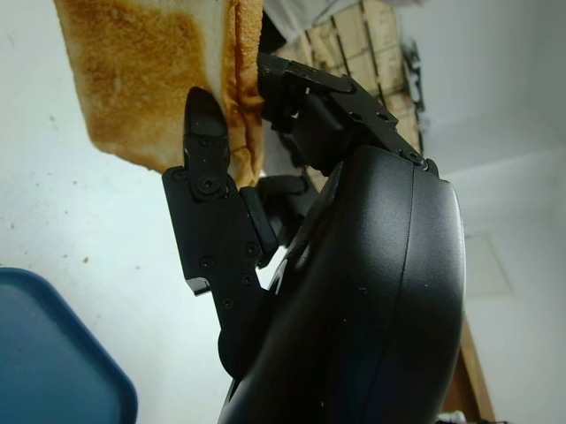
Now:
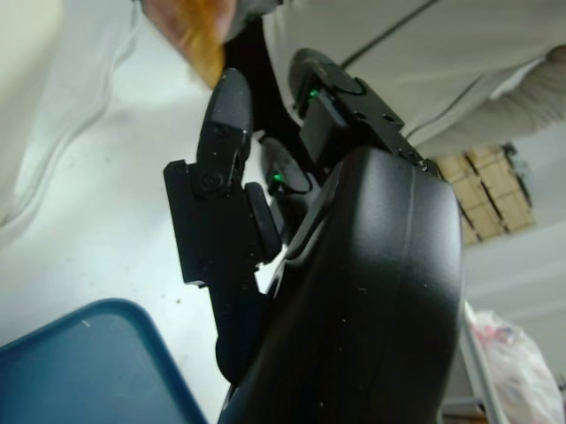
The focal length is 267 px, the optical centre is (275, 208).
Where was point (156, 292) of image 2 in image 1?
[56, 252]
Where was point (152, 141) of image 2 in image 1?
[38, 47]
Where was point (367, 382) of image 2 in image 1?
on the gripper
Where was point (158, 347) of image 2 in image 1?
[65, 313]
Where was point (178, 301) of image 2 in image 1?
[86, 259]
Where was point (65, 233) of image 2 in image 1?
out of view
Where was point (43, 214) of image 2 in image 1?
out of view
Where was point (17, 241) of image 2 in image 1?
out of view
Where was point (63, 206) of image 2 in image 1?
out of view
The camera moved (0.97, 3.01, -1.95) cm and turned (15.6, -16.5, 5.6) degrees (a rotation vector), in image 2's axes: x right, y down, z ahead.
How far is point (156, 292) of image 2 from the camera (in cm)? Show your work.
Same point in image 1: (56, 252)
Lens distortion: small
Without the rotation = (56, 252) rotated by (-15.6, 16.5, -5.6) degrees = (158, 334)
Disparity in y = 334 - 292 = 42 px
Pixels from centre = 334 - 208 = 126 px
Depth = (focal length * move down - pixels from centre * move ahead) / disparity = (267 * 3.01 - 126 * (-1.95)) / 42 = (803.67 - (-245.7)) / 42 = 1049.37 / 42 = 25.0 cm
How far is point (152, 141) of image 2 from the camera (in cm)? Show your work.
Same point in image 1: (38, 47)
Lens distortion: too large to triangulate
Depth by eye ≈ 32.5 cm
